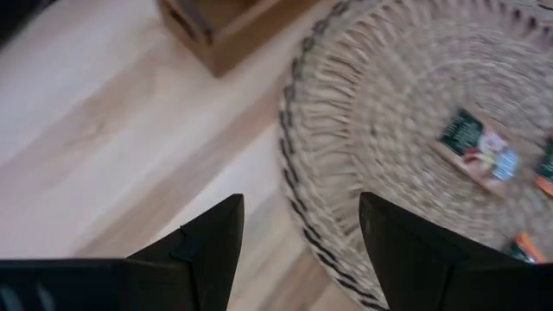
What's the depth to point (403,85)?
I'd say 26.8 centimeters.
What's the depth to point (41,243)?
I'd say 21.4 centimeters.
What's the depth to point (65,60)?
I'd say 24.6 centimeters.
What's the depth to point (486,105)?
I'd say 27.0 centimeters.
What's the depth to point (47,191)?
I'd say 22.2 centimeters.
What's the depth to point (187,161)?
I'd say 23.9 centimeters.
